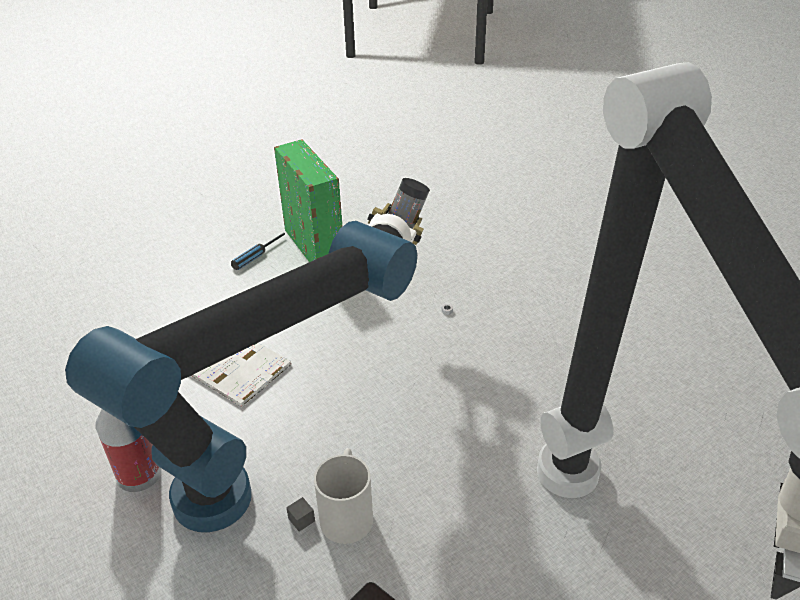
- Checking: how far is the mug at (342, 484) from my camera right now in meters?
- ~1.2 metres.
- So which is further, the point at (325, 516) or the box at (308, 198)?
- The box at (308, 198).
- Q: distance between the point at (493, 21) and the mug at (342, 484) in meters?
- ~1.8 metres.
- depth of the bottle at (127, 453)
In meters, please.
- ~1.2 metres.
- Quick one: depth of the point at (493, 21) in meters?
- ~2.6 metres.
